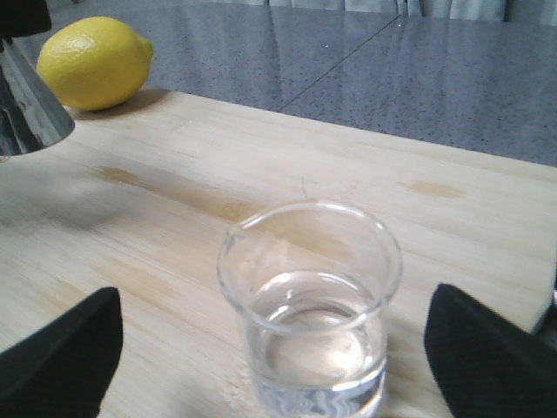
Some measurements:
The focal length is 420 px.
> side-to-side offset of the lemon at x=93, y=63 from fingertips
Maybe 133 millimetres to the left.
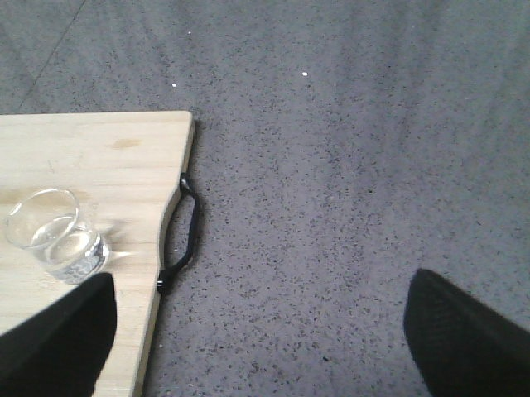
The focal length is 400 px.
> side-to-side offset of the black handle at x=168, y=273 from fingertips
Maybe 75 millimetres to the left.
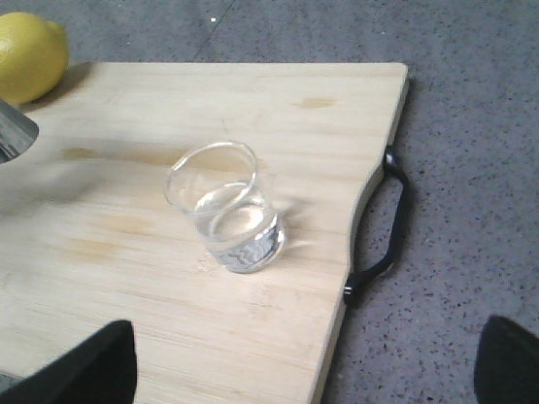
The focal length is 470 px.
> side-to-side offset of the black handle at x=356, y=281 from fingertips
Maybe 24 millimetres to the right.
